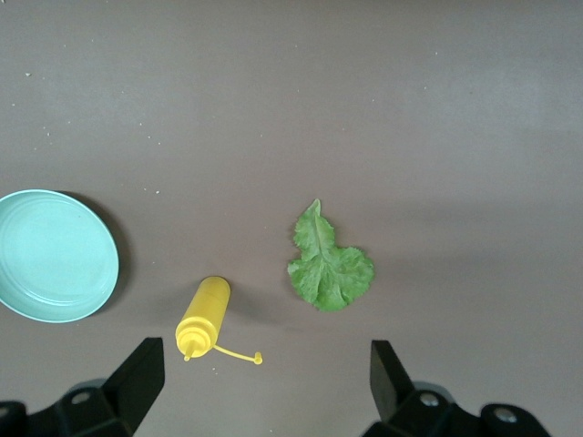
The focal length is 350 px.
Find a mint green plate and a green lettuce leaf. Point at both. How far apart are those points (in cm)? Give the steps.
Mint green plate: pixel (59, 263), depth ≈ 52.0 cm
Green lettuce leaf: pixel (331, 275), depth ≈ 52.6 cm
Difference across the image ≈ 40.4 cm
Depth difference = 52.6 - 52.0 = 0.6 cm
Total distance = √(difference across the image² + depth difference²) = √(40.4² + 0.6²) = 40.4 cm
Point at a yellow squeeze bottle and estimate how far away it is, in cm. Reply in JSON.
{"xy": [199, 327], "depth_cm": 38.2}
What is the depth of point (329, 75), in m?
0.475
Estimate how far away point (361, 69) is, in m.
0.475
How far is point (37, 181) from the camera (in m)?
0.497
